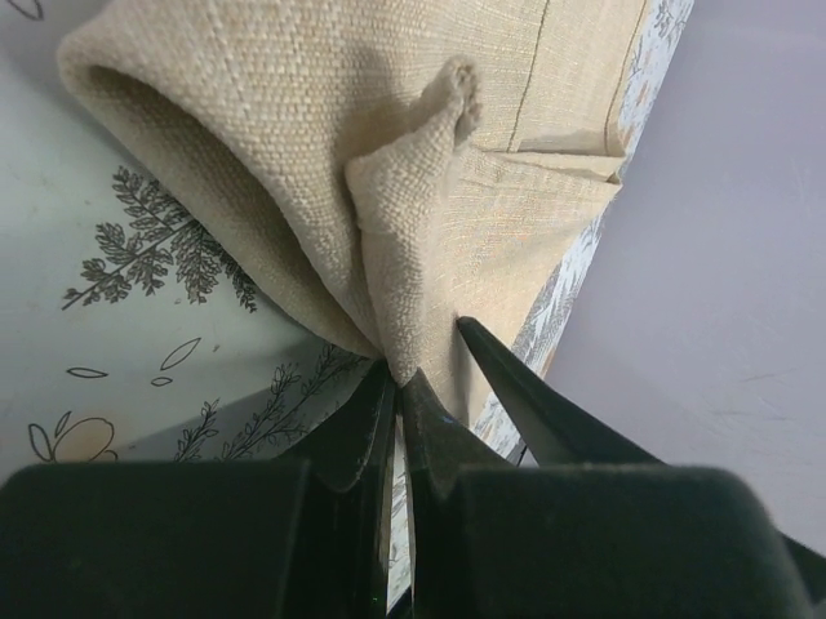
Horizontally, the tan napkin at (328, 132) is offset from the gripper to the left.
